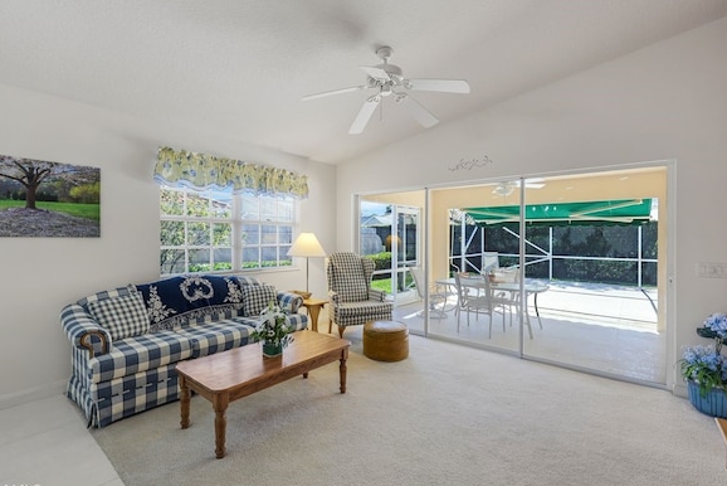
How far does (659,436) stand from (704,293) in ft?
4.32

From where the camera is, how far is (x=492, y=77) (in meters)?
3.34

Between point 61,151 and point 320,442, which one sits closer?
point 320,442

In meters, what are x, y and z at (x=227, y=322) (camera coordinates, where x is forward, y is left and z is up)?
(3.49, 1.41, -0.82)

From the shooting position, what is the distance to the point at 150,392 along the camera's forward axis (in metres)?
2.60

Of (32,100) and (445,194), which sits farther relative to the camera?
(445,194)

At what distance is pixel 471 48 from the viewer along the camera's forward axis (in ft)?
9.30

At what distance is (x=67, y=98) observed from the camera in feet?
9.55

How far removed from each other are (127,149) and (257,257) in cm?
189

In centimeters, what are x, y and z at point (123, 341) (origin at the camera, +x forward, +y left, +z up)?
(278, 197, -81)

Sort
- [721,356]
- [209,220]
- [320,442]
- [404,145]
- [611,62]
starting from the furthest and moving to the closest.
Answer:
[404,145]
[209,220]
[611,62]
[721,356]
[320,442]

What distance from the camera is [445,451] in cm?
217

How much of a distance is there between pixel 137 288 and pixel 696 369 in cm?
480

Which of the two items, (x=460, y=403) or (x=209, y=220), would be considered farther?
(x=209, y=220)

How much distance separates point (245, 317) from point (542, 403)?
293cm

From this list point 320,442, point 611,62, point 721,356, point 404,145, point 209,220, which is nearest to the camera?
point 320,442

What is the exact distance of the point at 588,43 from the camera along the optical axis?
9.57ft

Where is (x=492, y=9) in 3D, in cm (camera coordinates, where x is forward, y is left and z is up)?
(239, -91, 166)

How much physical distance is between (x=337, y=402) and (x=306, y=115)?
9.44ft

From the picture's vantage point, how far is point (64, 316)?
2.75 meters

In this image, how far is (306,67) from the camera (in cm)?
281

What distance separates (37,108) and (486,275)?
477cm

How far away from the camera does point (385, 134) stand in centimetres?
454
